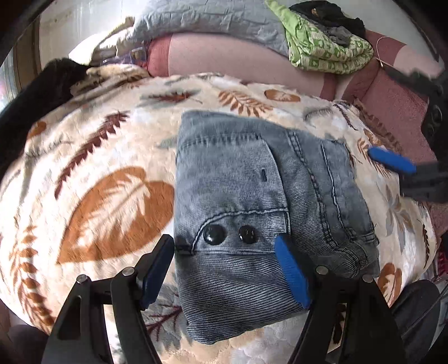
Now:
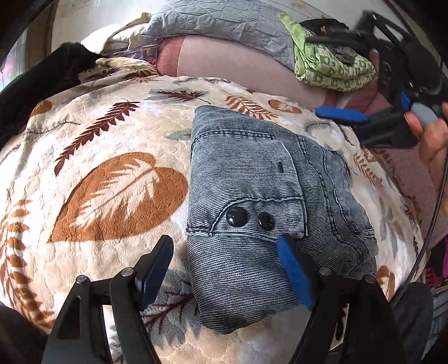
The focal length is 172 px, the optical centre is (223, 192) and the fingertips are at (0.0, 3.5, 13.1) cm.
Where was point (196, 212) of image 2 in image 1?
[178, 231]
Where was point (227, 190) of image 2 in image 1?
[205, 207]
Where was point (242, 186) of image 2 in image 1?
[221, 200]
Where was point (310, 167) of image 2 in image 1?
[301, 167]
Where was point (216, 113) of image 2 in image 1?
[199, 119]
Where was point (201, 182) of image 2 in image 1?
[181, 201]
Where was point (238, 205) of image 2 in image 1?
[215, 222]
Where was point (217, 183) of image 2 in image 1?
[195, 201]
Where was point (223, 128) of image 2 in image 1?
[204, 136]
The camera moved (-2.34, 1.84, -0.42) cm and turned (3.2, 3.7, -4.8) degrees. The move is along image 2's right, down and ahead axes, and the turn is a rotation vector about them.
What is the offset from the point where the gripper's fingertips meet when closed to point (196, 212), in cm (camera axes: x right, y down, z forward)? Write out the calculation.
Match in image 1: (178, 231)
Lens distortion: small
Corrected for the turn = (178, 231) rotated by (-3.2, -3.7, 4.8) degrees = (162, 238)
Disparity in x = 162 − 196 = -34 px
Pixels from centre = 162 − 223 = -61 px
Depth = (focal length × move right − pixels from centre × move ahead) / disparity = (172 × (-2.34) − (-61) × (-0.42)) / (-34) = (-402.48 − 25.62) / (-34) = -428.1 / (-34) = 12.6 cm
Right of the camera = (x − centre x) × depth / focal length = (196 − 223) × 12.6 / 172 = -2.0 cm
Down from the camera = (y − centre y) × depth / focal length = (212 − 192) × 12.6 / 172 = 1.5 cm
From the fingertips = (right, down, depth) − fingertips = (-2.0, 1.5, 12.6) − (0.0, 3.5, 13.1) = (-2.0, -2.0, -0.5) cm
Would the fingertips close on that exact spot? no
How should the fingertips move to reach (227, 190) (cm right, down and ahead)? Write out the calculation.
Match in image 1: (205, 207)
Lens distortion: small
Corrected for the turn = (205, 207) rotated by (-3.2, -3.7, 4.8) degrees = (192, 215)
Disparity in x = 192 − 227 = -35 px
Pixels from centre = 192 − 223 = -31 px
Depth = (focal length × move right − pixels from centre × move ahead) / disparity = (172 × (-2.34) − (-31) × (-0.42)) / (-35) = (-402.48 − 13.02) / (-35) = -415.5 / (-35) = 11.9 cm
Right of the camera = (x − centre x) × depth / focal length = (227 − 223) × 11.9 / 172 = 0.3 cm
Down from the camera = (y − centre y) × depth / focal length = (190 − 192) × 11.9 / 172 = -0.1 cm
From the fingertips = (right, down, depth) − fingertips = (0.3, -0.1, 11.9) − (0.0, 3.5, 13.1) = (0.3, -3.6, -1.2) cm
Would the fingertips close on that exact spot? no
